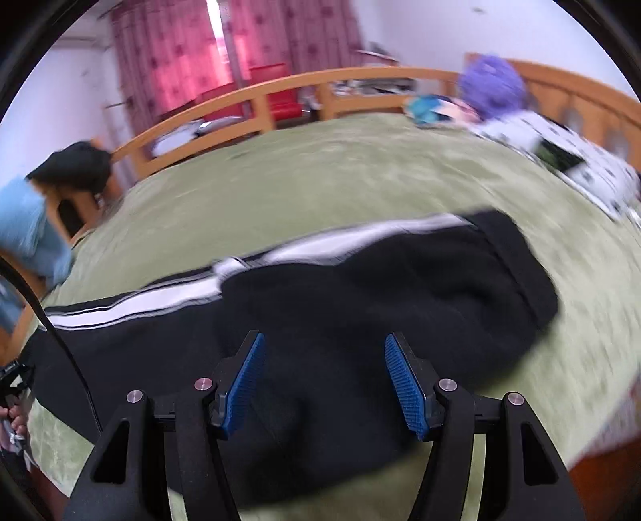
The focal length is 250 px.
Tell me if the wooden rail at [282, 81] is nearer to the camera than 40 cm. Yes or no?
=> no
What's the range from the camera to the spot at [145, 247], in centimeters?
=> about 44.4 cm
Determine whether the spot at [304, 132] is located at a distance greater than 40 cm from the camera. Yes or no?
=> yes
